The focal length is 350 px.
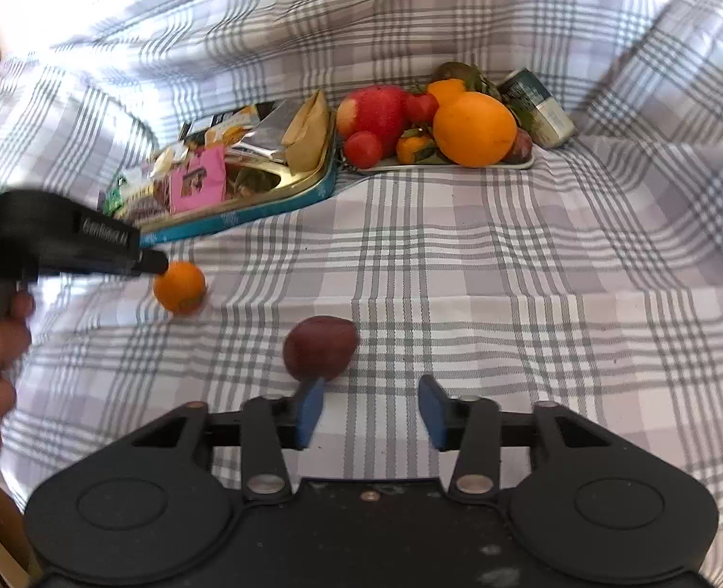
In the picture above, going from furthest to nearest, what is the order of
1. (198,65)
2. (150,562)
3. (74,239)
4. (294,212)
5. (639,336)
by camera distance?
(198,65), (294,212), (639,336), (74,239), (150,562)

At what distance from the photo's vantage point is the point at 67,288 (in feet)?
1.050

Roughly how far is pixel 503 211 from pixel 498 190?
0.026 metres

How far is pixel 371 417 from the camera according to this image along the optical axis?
0.596 ft

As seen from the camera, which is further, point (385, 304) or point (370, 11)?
point (370, 11)

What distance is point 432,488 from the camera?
0.180 ft

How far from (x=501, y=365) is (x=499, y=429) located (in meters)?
0.118

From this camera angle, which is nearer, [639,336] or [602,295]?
[639,336]

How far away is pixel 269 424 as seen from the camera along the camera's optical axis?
0.258 ft

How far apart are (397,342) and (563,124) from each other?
318 mm

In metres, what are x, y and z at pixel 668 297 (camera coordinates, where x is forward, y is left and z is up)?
(0.179, -0.212, -0.002)

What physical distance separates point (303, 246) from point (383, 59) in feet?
0.876

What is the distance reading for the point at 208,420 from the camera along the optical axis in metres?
0.082

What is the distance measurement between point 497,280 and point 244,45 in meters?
0.356

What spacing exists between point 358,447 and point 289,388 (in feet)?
0.181

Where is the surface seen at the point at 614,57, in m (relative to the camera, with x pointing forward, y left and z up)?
(0.246, -0.269, 0.256)

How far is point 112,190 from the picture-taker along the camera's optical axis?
359mm

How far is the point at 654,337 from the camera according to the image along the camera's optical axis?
169 mm

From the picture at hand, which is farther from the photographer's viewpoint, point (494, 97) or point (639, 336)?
point (494, 97)

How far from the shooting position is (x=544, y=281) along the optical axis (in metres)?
0.215

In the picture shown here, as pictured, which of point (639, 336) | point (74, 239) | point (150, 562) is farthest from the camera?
point (639, 336)

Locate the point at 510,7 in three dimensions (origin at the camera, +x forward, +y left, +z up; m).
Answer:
(0.266, -0.157, 0.309)

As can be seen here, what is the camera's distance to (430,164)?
304 millimetres
